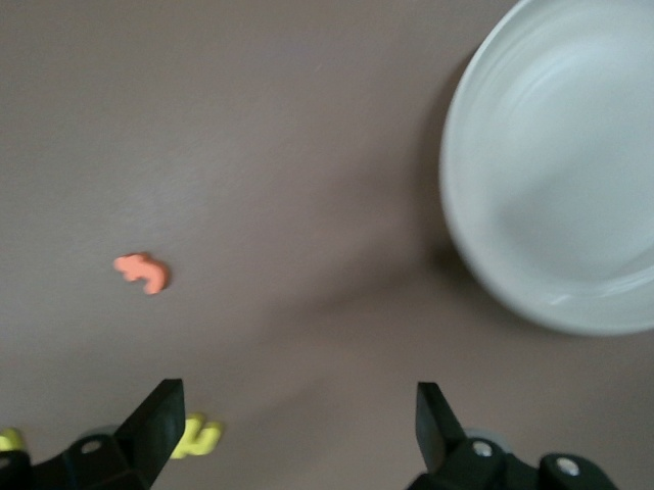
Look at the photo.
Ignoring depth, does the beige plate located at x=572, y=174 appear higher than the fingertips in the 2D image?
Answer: yes
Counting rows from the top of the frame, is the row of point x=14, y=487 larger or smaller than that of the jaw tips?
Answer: larger
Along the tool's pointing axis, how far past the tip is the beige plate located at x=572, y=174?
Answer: 7.6 cm
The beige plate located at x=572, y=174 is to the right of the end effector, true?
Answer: yes
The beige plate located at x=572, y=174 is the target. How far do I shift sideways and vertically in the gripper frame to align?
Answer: 15.4 cm right; 9.4 cm up
